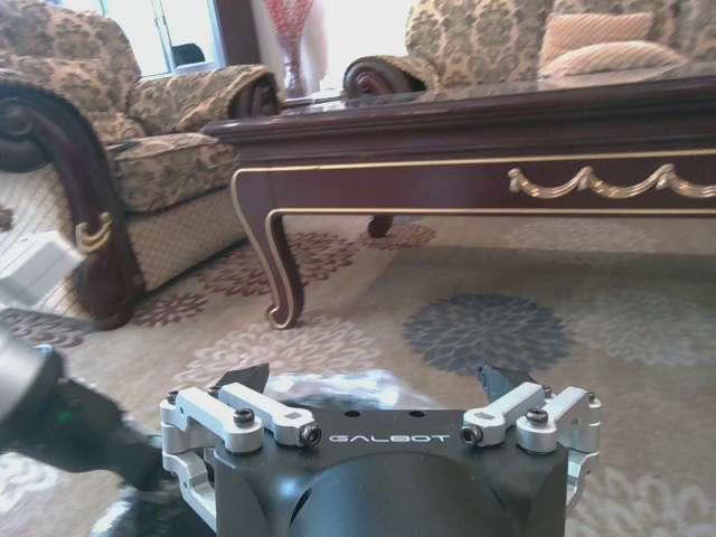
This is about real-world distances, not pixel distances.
the spot at pixel (167, 302) → the spot at pixel (397, 18) length:
2.3 m
lens-to-spot at pixel (245, 111) distance:
1.7 m
depth at the spot at pixel (397, 18):
2.7 m
the spot at pixel (346, 147) depth (from camera):
0.9 m
farther of the spot at pixel (444, 135) and the spot at pixel (231, 97):
the spot at pixel (231, 97)
lens-to-spot at pixel (167, 302) distance:
1.4 m
the spot at pixel (194, 191) camera distance:
1.4 m
